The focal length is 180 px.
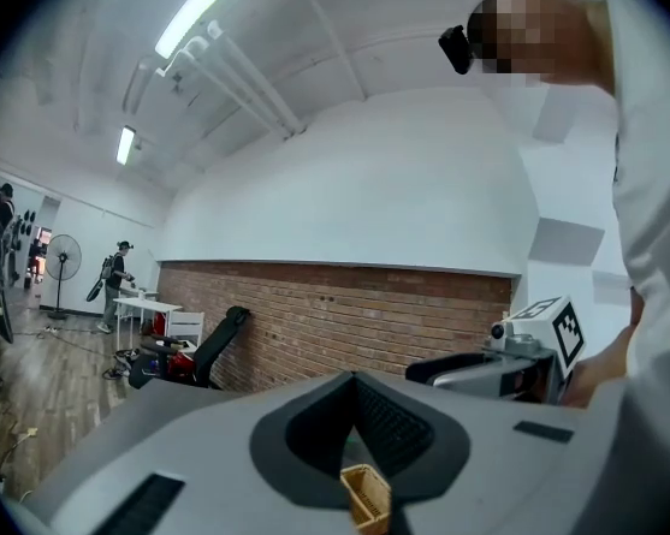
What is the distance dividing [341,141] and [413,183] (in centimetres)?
78.7

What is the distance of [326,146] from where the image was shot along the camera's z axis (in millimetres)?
1439

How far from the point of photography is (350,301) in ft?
3.827

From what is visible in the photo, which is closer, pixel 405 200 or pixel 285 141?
pixel 405 200

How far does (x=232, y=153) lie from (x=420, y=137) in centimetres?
265.7

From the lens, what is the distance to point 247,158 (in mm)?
2077

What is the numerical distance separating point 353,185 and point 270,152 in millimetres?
1302

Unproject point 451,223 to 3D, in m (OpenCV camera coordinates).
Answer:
(0.621, -0.251, 0.856)

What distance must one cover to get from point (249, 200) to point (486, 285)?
6.894 ft

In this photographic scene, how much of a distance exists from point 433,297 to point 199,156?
3.877 meters

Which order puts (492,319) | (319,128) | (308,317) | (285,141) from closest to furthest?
1. (492,319)
2. (308,317)
3. (319,128)
4. (285,141)

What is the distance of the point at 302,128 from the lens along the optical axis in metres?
1.664

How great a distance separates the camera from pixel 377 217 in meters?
1.062

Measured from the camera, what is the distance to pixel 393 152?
1.126 meters

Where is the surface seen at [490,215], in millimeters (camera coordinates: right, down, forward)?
(820, -296, 765)

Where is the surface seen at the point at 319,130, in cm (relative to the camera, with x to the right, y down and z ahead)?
(-17.1, -133.4, 155.7)

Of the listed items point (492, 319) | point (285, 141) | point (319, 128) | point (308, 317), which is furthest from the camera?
point (285, 141)

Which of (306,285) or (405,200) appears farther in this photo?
(306,285)

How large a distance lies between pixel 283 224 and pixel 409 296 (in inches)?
42.13

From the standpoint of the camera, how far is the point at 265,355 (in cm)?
139.3

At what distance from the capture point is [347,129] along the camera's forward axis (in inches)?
54.86

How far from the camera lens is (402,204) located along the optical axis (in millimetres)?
1007

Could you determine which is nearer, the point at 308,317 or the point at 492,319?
the point at 492,319
